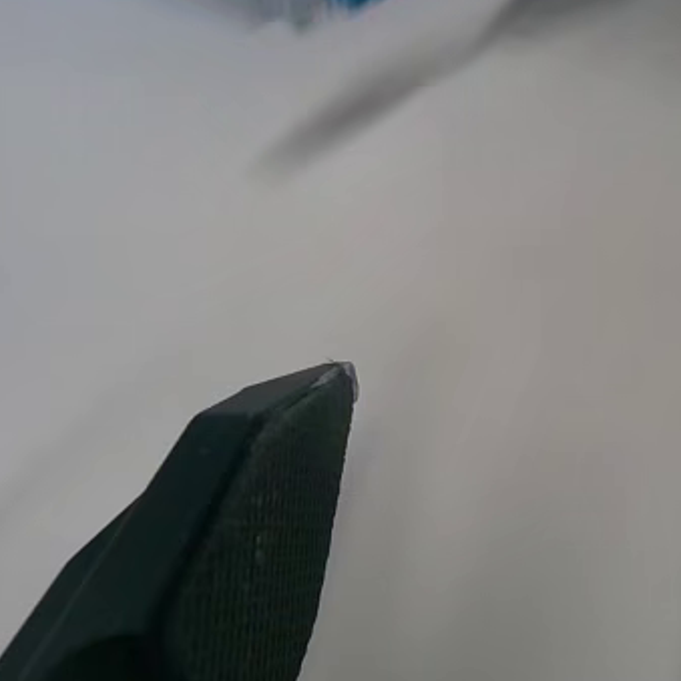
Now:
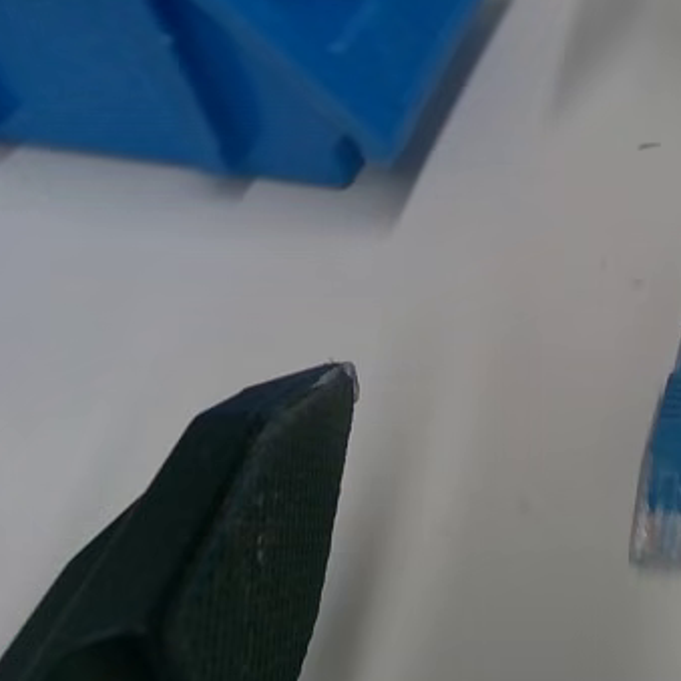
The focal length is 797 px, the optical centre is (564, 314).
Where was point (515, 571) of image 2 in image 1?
[188, 349]
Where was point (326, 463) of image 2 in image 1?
on the gripper
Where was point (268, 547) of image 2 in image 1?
on the gripper
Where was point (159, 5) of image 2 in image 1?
out of view
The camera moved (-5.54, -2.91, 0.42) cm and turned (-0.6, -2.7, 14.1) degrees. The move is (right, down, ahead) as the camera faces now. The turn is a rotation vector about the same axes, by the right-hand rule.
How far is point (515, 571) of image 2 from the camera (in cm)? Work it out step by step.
Same point in image 1: (188, 349)
Lens distortion: small
Corrected for the turn = (188, 349) rotated by (0.6, 2.7, -14.1) degrees = (251, 424)
Shift in x = 251 − 515 = -264 px
Pixels from centre = 251 − 564 = -313 px
Depth = (focal length × move right − pixels from centre × move ahead) / shift = (797 × (-5.54) − (-313) × 0.42) / (-264) = (-4415.38 − (-131.46)) / (-264) = -4283.92 / (-264) = 16.2 cm
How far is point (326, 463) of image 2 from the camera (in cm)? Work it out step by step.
Same point in image 1: it moves with the camera, so can't triangulate
Depth ≈ 9.1 cm
